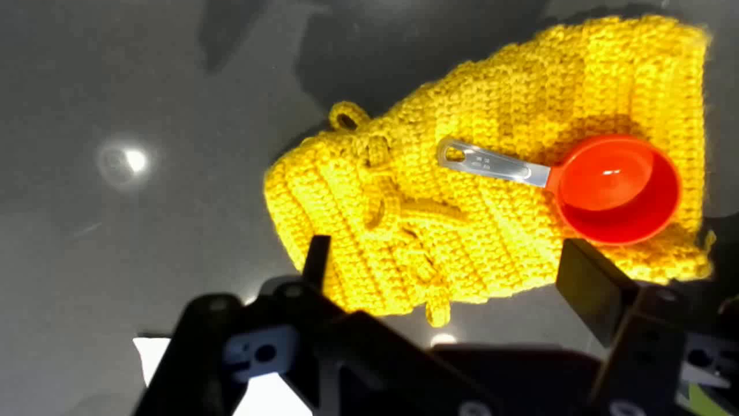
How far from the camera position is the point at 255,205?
13.17 inches

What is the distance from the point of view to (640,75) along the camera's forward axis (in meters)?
0.24

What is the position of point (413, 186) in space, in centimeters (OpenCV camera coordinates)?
(3.0, -1.6, 28.7)

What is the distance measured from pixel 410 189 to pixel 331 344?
8.11 inches

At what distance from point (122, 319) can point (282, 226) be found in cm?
20.9

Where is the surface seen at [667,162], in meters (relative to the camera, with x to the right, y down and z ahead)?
(0.167, -0.026, 0.237)

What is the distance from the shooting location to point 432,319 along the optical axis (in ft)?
1.02

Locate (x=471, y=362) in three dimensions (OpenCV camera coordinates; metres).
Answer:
(0.022, 0.033, 0.091)

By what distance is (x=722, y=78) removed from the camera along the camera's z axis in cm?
25.9

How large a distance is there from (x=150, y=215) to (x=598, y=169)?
33.7 centimetres

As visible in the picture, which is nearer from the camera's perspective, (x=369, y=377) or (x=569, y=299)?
(x=369, y=377)

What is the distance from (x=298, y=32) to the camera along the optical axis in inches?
11.30

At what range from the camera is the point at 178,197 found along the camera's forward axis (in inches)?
13.48

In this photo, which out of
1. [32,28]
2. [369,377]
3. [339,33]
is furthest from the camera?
[32,28]

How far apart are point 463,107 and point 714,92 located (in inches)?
6.09

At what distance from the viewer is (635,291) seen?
0.12 m

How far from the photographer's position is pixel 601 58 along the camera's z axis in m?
0.24

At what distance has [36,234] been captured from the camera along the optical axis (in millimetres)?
376

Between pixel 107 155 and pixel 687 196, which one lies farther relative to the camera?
pixel 107 155

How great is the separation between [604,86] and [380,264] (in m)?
0.18

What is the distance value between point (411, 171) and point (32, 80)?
0.991 feet

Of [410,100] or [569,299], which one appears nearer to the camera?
[569,299]

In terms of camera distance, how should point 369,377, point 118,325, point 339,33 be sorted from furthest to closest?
point 118,325, point 339,33, point 369,377
